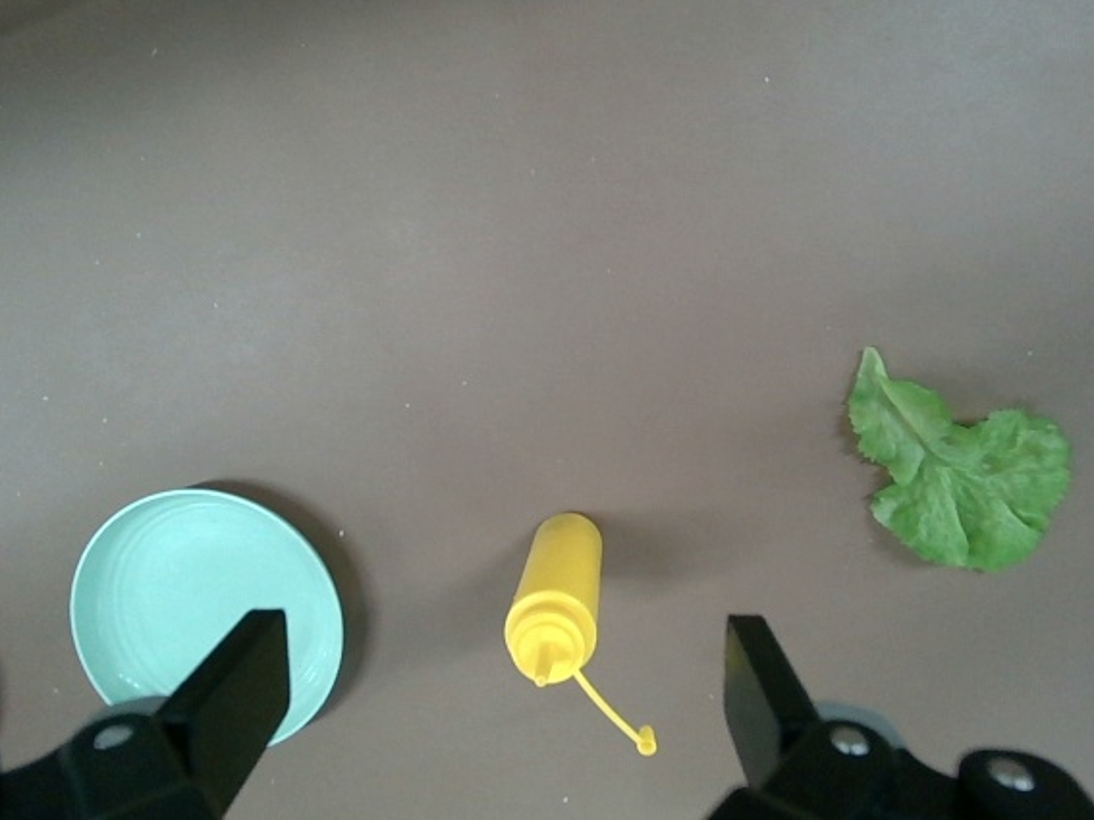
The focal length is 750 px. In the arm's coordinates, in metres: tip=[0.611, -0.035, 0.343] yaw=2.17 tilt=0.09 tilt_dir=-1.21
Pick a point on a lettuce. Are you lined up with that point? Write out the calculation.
Lettuce: at (963, 473)
Where the gripper would land: (587, 400)
Error right in the image ≈ 0.245 m
Error up in the image ≈ -0.050 m
Image right, in the arm's axes = (cos(yaw), sin(yaw)) = (cos(2.17), sin(2.17)) = (-0.564, 0.826)
Image up, in the arm's axes = (-sin(yaw), cos(yaw)) = (-0.826, -0.564)
Move = error right × image right + error up × image up = 0.245 × (-0.564, 0.826) + (-0.050) × (-0.826, -0.564) = (-0.097, 0.231) m
New position = tip + move = (0.611, -0.035) + (-0.097, 0.231) = (0.514, 0.196) m
Length of the move = √((-0.097)² + 0.231²) = 0.251 m
Lined up (within 0.02 m)? 0.251 ≥ 0.02, so no
